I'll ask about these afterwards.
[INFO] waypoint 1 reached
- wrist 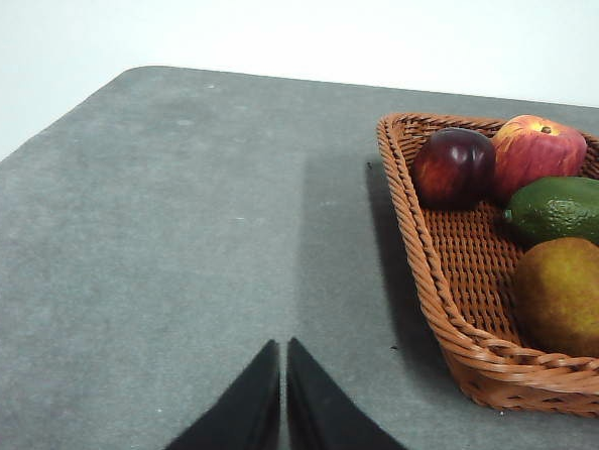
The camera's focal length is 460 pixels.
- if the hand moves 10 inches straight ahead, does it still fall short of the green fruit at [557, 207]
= No.
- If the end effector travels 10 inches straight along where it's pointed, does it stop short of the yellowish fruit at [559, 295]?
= No.
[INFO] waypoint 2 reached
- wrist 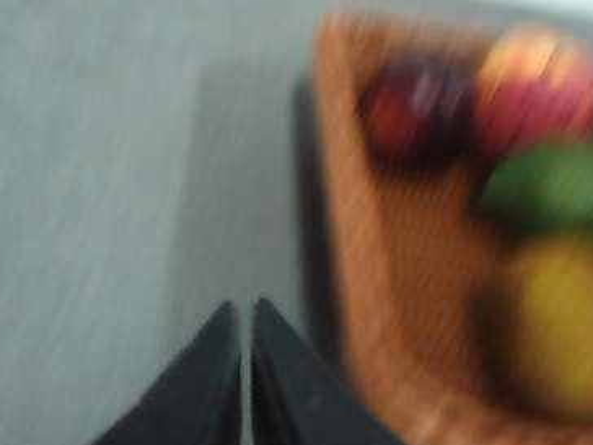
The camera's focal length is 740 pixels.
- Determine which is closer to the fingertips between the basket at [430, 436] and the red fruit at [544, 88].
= basket
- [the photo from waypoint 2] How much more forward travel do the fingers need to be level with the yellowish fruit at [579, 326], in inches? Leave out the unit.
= 5.0
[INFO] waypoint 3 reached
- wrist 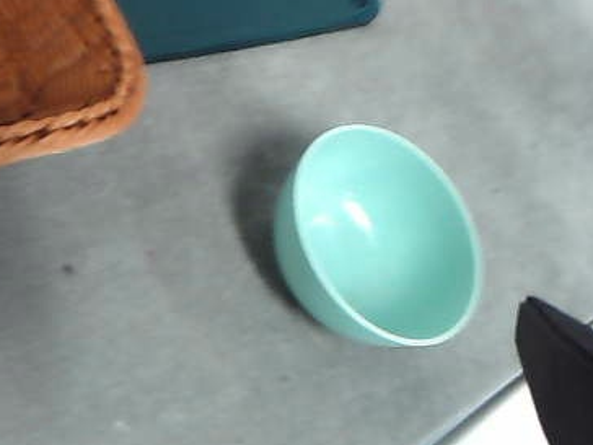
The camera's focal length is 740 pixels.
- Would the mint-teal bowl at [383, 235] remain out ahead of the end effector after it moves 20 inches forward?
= No.
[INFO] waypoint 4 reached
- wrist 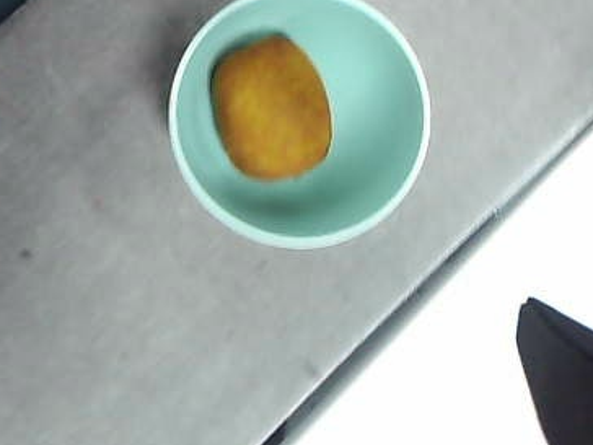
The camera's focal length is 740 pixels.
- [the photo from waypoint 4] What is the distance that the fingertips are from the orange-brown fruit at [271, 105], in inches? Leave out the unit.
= 9.1
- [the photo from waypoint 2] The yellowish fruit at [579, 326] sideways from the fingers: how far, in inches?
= 4.8 right
